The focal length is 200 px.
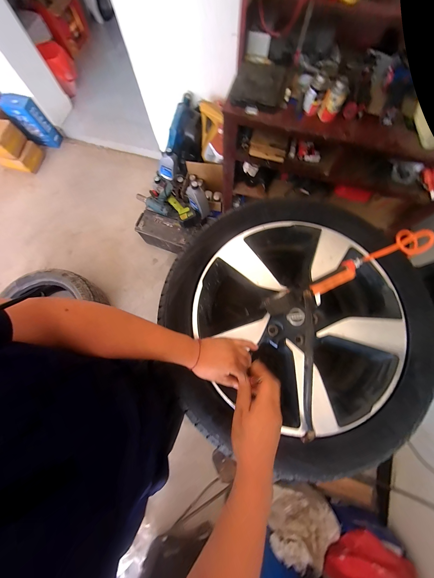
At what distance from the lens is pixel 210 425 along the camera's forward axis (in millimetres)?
419

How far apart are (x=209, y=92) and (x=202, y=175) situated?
3.917 ft

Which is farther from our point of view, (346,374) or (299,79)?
(299,79)

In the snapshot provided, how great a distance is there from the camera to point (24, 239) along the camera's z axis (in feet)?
5.473

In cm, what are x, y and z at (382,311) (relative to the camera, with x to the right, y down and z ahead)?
(39.3, 5.4, 47.9)

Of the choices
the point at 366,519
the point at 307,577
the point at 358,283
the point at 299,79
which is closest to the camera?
the point at 358,283

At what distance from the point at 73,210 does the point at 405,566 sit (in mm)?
2783

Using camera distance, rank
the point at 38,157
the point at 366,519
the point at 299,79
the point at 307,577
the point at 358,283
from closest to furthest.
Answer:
1. the point at 358,283
2. the point at 299,79
3. the point at 307,577
4. the point at 366,519
5. the point at 38,157

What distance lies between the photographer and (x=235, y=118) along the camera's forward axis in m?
0.812

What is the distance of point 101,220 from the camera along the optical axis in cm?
164.1

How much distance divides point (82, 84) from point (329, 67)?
2107 mm

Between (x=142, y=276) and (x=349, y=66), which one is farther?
(x=142, y=276)

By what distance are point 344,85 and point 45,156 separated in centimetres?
209.9

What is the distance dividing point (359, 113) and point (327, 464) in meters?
1.097

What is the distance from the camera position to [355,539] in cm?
90.2

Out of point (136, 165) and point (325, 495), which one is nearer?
point (325, 495)

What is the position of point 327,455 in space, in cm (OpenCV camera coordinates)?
(21.5, 32.6, 39.4)

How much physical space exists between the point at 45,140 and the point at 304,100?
202.4 centimetres

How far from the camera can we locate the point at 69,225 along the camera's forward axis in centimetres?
161.9

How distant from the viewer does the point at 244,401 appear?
1.056 ft

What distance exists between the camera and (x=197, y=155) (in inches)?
51.94

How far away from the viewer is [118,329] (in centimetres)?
33.2

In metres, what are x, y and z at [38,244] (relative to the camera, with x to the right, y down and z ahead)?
(-1.452, -0.361, 1.643)
